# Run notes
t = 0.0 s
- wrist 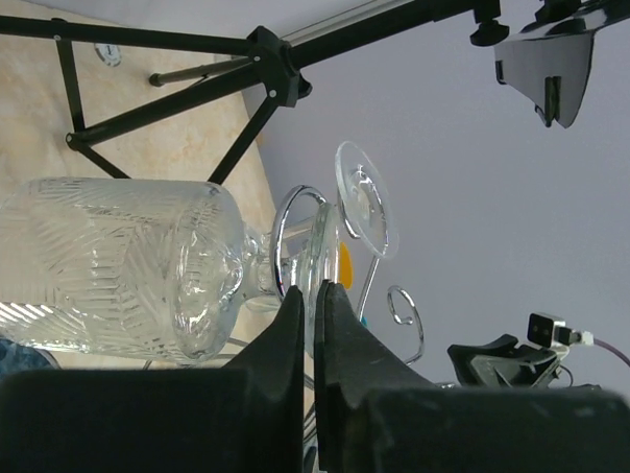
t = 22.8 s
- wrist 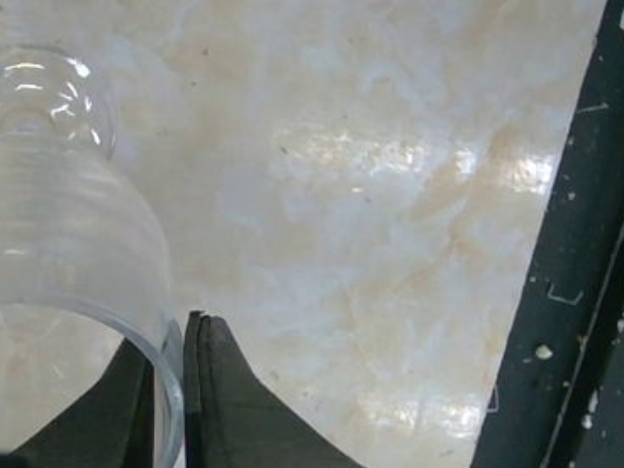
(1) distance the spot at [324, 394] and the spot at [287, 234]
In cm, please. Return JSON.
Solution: {"value_cm": 7.5}
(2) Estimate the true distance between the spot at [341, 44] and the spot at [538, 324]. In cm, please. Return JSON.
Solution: {"value_cm": 14.6}
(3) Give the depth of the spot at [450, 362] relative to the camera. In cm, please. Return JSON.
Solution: {"value_cm": 32.7}
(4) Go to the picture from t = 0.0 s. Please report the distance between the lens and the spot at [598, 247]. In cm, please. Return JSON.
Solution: {"value_cm": 80.0}
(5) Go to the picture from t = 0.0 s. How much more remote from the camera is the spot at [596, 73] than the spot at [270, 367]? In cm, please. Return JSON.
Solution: {"value_cm": 65.7}
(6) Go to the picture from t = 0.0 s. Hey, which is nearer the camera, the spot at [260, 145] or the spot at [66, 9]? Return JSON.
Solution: {"value": "spot at [66, 9]"}
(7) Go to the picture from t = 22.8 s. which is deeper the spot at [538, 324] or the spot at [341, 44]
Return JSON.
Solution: {"value": "spot at [538, 324]"}
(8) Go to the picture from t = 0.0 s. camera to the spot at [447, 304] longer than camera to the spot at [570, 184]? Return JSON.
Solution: {"value": true}
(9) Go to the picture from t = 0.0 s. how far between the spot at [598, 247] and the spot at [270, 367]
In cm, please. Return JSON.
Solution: {"value_cm": 88.6}
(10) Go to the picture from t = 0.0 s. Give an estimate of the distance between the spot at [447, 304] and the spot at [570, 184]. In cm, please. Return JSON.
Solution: {"value_cm": 32.3}
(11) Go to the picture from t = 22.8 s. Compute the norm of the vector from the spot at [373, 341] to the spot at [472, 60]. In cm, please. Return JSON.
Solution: {"value_cm": 12.0}
